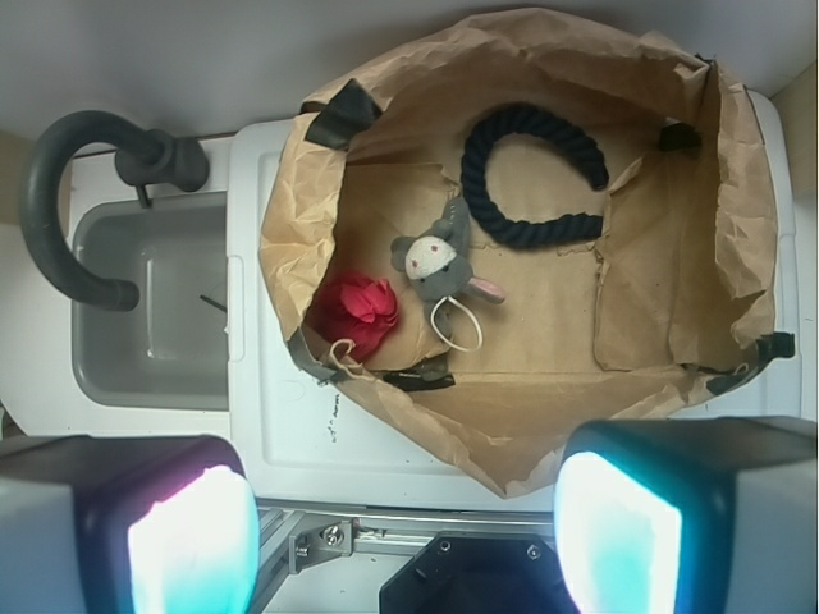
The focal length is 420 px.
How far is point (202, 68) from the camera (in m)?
0.256
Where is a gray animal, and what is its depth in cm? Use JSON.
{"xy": [434, 256], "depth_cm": 25.0}
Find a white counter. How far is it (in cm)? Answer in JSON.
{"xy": [293, 424], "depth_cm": 31.6}
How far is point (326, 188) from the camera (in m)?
0.207
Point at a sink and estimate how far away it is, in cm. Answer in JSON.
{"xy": [152, 307], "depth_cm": 36.5}
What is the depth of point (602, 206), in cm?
28.5
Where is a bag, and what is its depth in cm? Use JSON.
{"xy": [538, 441], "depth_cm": 18.6}
